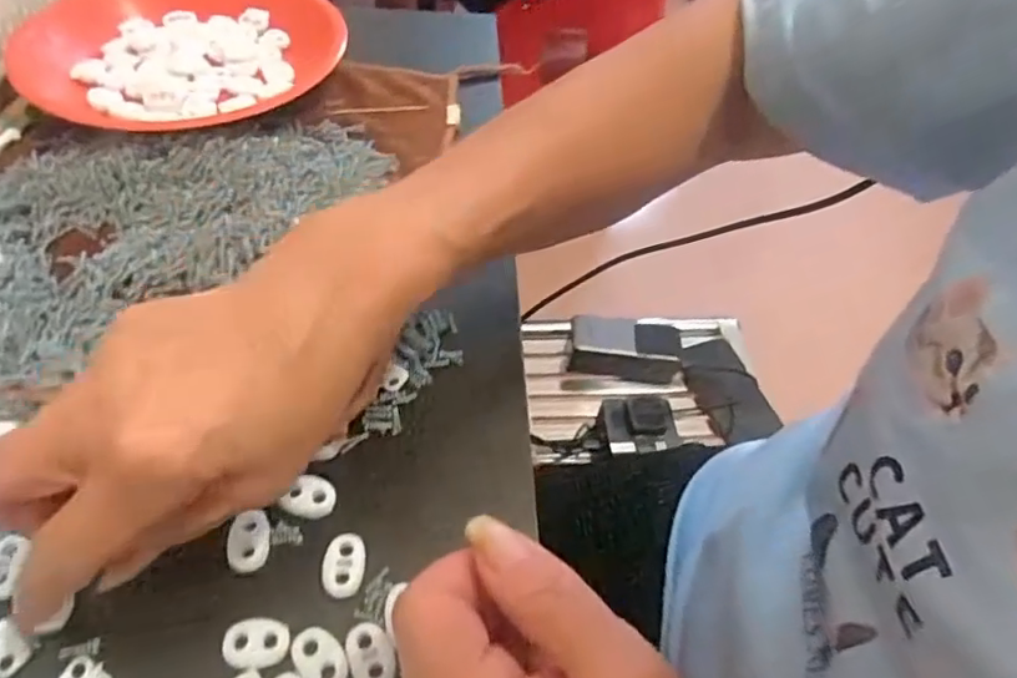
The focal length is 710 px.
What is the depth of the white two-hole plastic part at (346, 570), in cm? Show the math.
Edges: (347, 533), (339, 599)
Physical size ≈ 2.5 cm
Size in the image = √((347 - 339)² + (599 - 533)²) = 66 px
Distance = focal length · physical size / size in the image = 710 · 2.5 / 66 = 26.9 cm
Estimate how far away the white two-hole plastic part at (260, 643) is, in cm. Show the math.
Edges: (222, 643), (290, 643)
Physical size ≈ 2.4 cm
Size in the image = 290 - 222 = 68 px
Distance = focal length · physical size / size in the image = 710 · 2.4 / 68 = 25.1 cm
